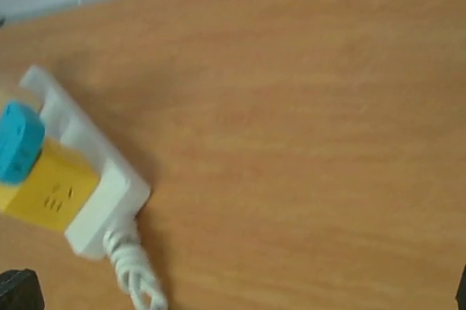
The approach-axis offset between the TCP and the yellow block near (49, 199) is 9.4in.
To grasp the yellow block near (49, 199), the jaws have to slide left.
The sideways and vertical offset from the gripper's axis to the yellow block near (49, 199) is 6.5in to the left and 5.5in down.
